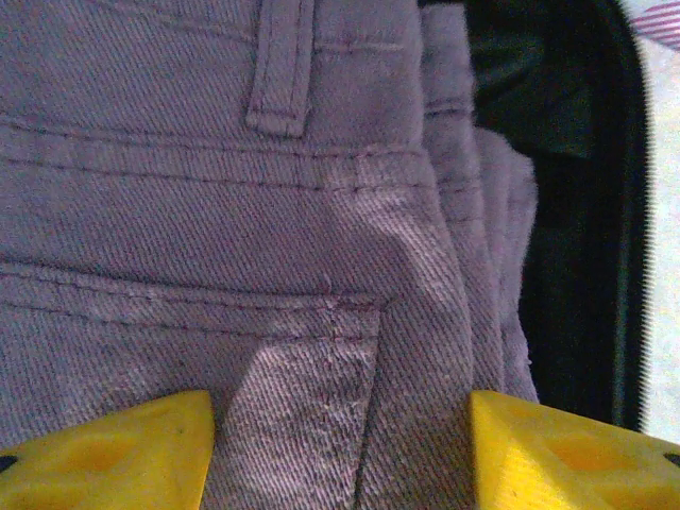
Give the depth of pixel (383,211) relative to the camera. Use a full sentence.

The distance from the camera to pixel (383,211) comes out to 9.7 centimetres.

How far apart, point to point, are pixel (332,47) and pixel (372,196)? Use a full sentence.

Pixel (372,196) lies at a distance from pixel (332,47) of about 4.0 centimetres.

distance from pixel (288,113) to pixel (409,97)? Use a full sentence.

The 3D distance between pixel (288,113) and pixel (409,97) comes to 3.1 centimetres.

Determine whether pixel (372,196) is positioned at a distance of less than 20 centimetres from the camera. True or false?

true

